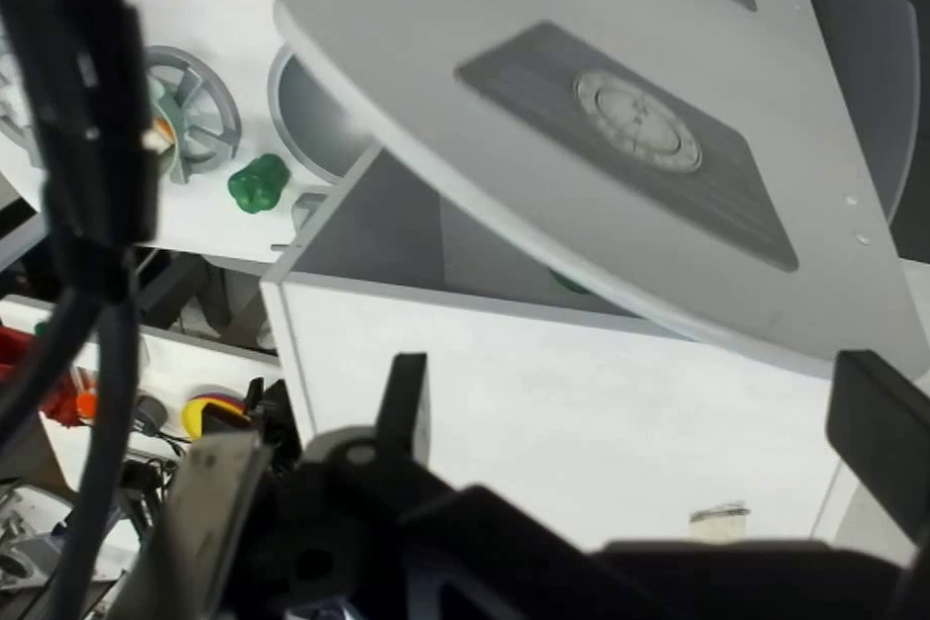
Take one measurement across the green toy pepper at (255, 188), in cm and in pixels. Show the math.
True size: about 5.9 cm
Edges: (236, 202), (286, 167)
Size in the image = sqrt((286 - 236)^2 + (202 - 167)^2) = 61 px
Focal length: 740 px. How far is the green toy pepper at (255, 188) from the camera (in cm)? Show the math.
Depth = focal length * true size / size in the image = 740 * 5.9 / 61 = 71.6 cm
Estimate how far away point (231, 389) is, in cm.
135.1
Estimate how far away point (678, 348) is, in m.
0.285
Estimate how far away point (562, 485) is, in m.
0.354
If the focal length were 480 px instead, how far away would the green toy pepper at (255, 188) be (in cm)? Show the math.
Depth = focal length * true size / size in the image = 480 * 5.9 / 61 = 46.4 cm
